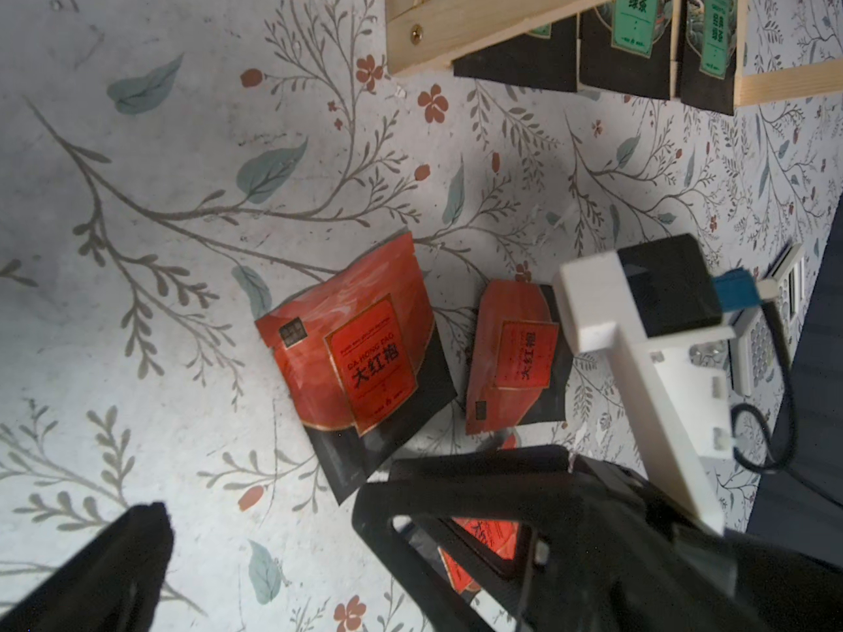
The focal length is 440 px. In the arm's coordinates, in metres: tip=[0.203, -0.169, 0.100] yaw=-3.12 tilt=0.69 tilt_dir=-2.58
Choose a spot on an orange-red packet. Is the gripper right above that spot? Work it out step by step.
Orange-red packet: at (351, 337)
Spot straight below the gripper: (238, 392)
Error right in the image ≈ 0.046 m
Error up in the image ≈ 0.013 m
Image right, in the arm's axes = (cos(yaw), sin(yaw)) = (cos(-3.12), sin(-3.12)) = (-1.000, -0.022)
Image up, in the arm's axes = (-sin(yaw), cos(yaw)) = (0.022, -1.000)
Move = error right * image right + error up * image up = 0.046 * (-1.000, -0.022) + 0.013 * (0.022, -1.000) = (-0.046, -0.014) m
New position = tip + move = (0.203, -0.169) + (-0.046, -0.014) = (0.157, -0.183) m
Distance to move = sqrt((-0.046)^2 + (-0.014)^2) = 0.048 m
Lined up (within 0.02 m)? 0.048 >= 0.02, so no
